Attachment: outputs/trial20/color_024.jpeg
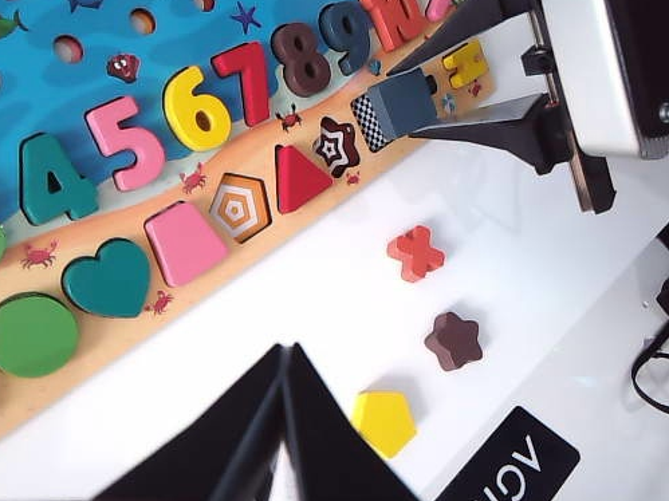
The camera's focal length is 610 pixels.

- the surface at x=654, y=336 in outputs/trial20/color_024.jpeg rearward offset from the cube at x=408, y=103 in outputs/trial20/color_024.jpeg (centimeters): 18.6
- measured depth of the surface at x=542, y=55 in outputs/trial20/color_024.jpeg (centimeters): 28.9
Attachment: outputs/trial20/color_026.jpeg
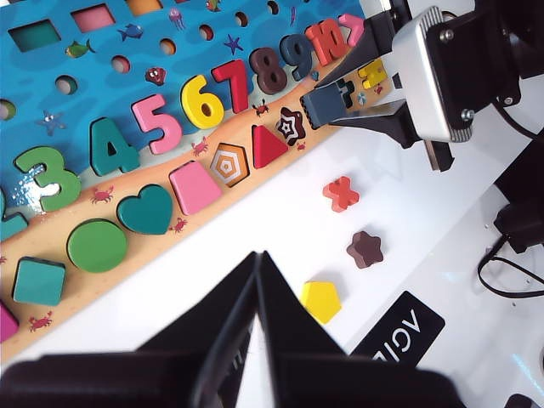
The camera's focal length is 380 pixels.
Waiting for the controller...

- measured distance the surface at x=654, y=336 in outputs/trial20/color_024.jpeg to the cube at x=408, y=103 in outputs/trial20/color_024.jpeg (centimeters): 33.7
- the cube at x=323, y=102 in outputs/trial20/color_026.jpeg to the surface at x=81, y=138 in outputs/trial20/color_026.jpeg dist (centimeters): 20.4
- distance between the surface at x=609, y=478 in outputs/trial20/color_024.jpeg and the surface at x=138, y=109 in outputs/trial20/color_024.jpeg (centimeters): 41.4
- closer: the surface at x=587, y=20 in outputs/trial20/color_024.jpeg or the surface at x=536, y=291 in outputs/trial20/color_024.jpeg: surface at x=587, y=20 in outputs/trial20/color_024.jpeg
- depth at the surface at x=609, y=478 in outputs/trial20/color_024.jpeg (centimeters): 45.4
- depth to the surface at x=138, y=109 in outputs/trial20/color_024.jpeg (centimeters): 28.1
